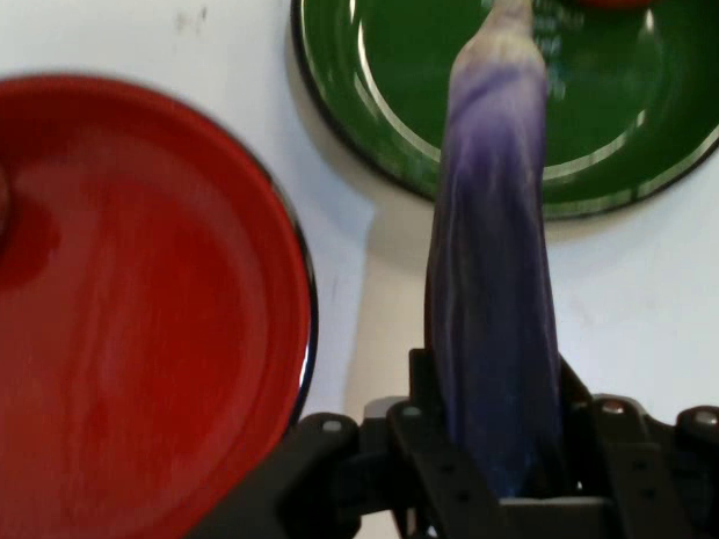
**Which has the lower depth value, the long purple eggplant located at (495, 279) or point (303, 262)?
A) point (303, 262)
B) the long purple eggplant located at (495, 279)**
B)

